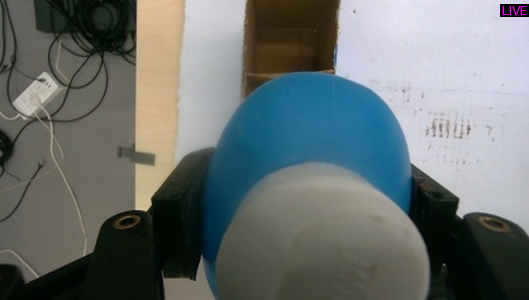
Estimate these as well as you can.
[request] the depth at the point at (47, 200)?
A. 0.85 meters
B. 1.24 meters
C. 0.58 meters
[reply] B
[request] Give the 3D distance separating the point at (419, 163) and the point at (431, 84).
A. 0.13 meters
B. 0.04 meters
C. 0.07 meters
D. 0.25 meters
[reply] A
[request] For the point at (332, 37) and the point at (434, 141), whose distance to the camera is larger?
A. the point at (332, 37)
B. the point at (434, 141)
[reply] B
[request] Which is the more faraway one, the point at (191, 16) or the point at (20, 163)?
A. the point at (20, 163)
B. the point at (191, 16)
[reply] A
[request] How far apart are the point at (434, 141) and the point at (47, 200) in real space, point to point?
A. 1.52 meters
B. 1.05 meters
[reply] A
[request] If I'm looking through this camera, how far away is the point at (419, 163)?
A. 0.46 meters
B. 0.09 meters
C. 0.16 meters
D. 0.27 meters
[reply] A
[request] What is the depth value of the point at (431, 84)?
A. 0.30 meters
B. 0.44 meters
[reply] B
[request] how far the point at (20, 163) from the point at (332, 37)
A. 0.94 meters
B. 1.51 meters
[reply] B
